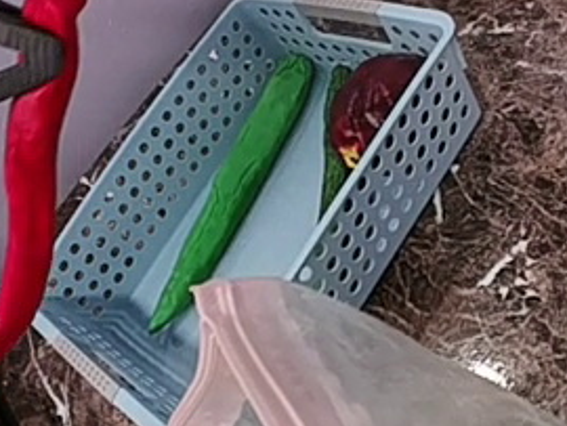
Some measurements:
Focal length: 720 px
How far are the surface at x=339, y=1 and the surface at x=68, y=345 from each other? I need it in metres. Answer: ~0.286 metres.
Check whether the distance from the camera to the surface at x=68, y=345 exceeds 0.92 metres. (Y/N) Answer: N.
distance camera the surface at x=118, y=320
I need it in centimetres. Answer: ~53.9 centimetres.
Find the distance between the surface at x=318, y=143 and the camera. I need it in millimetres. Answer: ~529 millimetres.
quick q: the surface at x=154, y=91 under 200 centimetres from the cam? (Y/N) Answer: Y.
